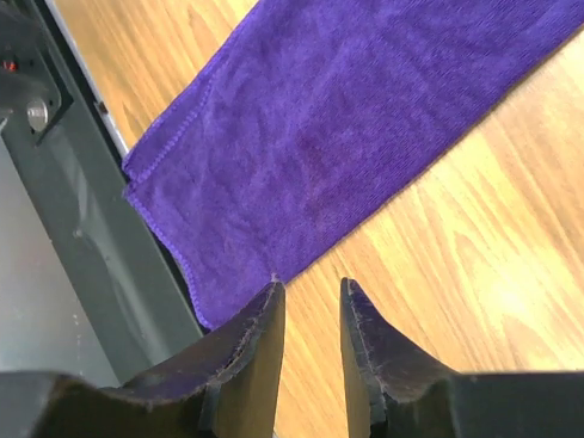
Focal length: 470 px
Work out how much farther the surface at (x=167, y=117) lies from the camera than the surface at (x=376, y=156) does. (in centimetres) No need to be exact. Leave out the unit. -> 9
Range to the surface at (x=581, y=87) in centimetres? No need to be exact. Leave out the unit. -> 19
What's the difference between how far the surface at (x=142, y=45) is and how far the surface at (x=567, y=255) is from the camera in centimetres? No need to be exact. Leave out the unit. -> 14
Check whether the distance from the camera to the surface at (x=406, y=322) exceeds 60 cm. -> Nope
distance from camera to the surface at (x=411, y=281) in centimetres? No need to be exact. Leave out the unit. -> 24
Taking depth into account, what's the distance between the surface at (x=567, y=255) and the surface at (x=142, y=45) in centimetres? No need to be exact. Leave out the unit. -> 30
